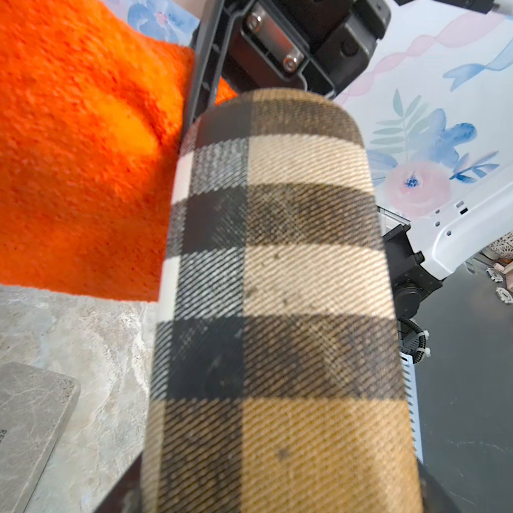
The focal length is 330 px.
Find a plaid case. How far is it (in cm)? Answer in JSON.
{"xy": [279, 461], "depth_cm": 6.5}
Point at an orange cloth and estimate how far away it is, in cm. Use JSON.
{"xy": [25, 145], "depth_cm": 9.5}
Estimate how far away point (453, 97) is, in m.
0.58
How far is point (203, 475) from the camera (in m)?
0.06
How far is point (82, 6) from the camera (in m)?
0.10
